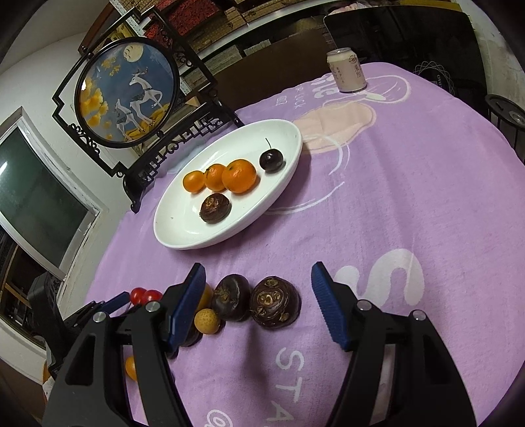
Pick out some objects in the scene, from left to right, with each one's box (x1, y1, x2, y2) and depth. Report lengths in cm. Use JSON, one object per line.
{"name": "red cherry tomato", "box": [140, 290, 163, 305], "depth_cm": 20.4}
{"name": "white oval plate", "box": [154, 119, 302, 250], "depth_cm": 29.3}
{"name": "orange tangerine", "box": [182, 170, 205, 193], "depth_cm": 30.3}
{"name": "yellow longan fruit", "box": [194, 308, 220, 334], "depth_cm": 15.1}
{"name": "dark cherry", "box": [200, 193, 231, 223], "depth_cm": 23.9}
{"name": "orange tangerine", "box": [204, 164, 225, 192], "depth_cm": 27.3}
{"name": "dark cherry", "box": [211, 274, 251, 321], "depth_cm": 15.2}
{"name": "orange tangerine", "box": [222, 159, 257, 193], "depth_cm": 24.3}
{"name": "dark cherry", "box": [250, 276, 301, 329], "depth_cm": 13.4}
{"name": "dark cherry", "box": [259, 148, 284, 172], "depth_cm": 24.0}
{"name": "beige drink can", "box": [327, 48, 367, 92], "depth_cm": 27.5}

